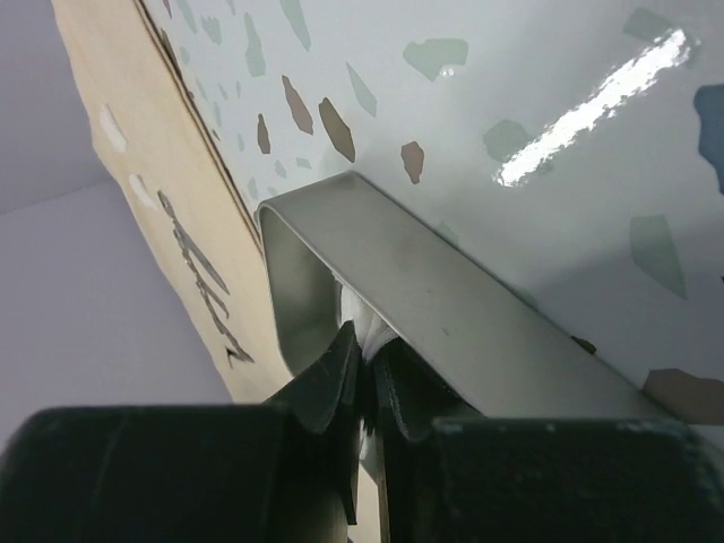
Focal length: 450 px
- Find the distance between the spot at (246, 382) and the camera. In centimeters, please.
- approximately 58.4cm
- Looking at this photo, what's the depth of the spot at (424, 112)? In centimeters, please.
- approximately 10.0cm
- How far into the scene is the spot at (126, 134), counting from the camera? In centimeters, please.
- approximately 47.1cm
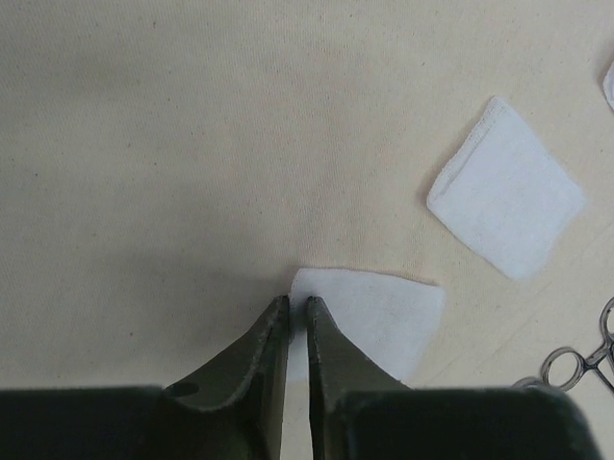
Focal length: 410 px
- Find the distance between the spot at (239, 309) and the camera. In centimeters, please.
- approximately 14.4cm
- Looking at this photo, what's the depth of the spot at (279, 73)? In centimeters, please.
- approximately 12.3cm
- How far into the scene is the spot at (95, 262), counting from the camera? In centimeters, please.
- approximately 12.6cm
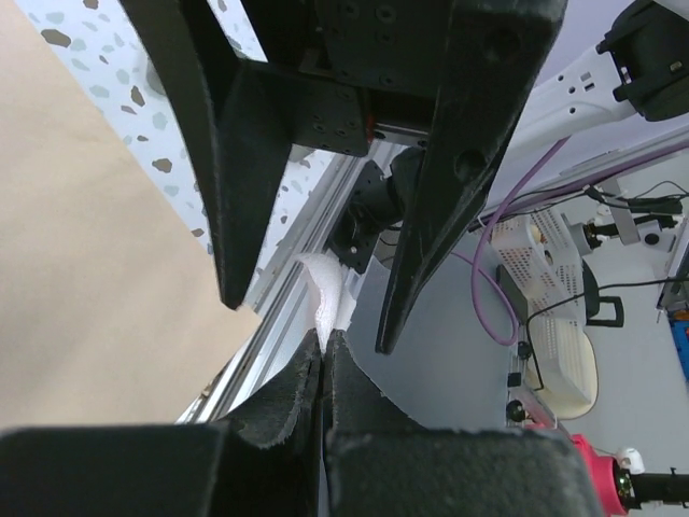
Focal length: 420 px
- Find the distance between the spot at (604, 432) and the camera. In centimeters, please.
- approximately 214.0cm
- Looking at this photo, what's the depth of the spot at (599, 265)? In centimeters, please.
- approximately 254.9cm
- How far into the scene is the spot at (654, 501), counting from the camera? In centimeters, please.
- approximately 81.4cm
